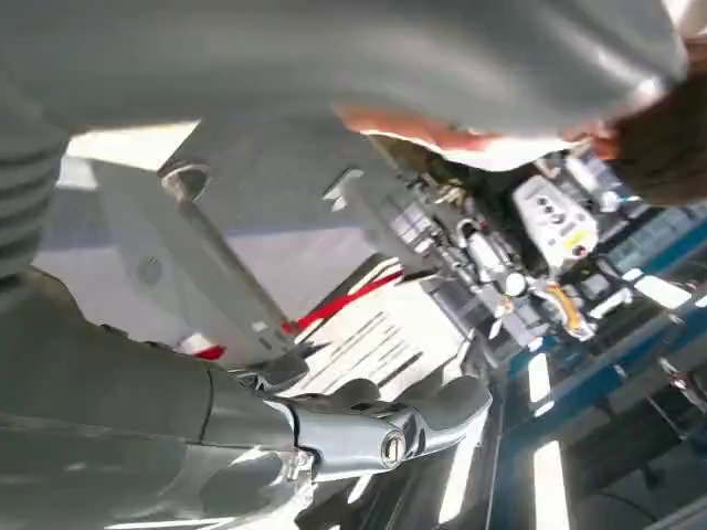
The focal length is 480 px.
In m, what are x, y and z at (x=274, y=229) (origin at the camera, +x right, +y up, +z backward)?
(-0.574, 0.261, -3.502)

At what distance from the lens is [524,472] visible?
3717mm

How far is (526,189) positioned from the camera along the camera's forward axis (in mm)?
1902

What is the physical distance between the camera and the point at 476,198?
214.0cm

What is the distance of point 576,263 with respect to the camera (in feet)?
6.264

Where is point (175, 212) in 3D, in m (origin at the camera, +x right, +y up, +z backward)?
(-0.601, 0.177, -1.619)

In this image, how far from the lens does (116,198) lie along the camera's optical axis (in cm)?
149.1

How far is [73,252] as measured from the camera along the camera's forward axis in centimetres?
201.6

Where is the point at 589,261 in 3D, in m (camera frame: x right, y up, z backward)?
(0.965, 0.016, -1.934)

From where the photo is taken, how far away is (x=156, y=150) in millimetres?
625

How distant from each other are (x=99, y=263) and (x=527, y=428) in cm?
341.7

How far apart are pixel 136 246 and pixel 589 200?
5.878 ft

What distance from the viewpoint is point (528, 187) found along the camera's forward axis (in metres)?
1.904

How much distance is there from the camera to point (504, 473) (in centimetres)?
378.0

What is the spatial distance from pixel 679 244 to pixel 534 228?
3117mm
